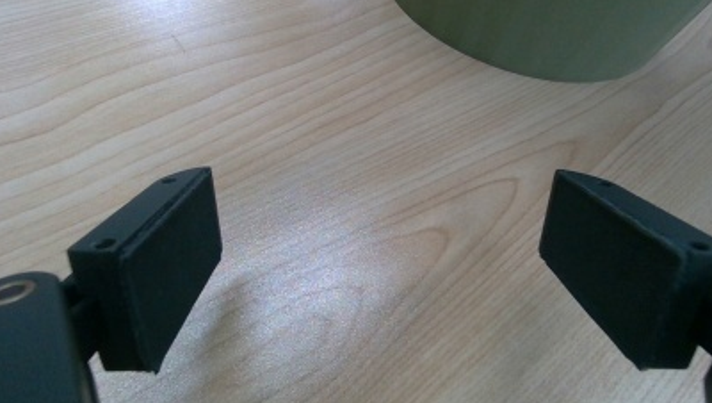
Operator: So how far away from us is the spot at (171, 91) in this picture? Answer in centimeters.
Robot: 15.2cm
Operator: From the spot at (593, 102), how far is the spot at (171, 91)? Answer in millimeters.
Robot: 187mm
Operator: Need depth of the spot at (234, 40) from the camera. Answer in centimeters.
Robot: 17.4cm
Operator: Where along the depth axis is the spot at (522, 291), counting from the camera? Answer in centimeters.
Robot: 12.3cm
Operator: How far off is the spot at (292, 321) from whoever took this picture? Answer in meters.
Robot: 0.110m
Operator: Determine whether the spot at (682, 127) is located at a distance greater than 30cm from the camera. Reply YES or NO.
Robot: NO
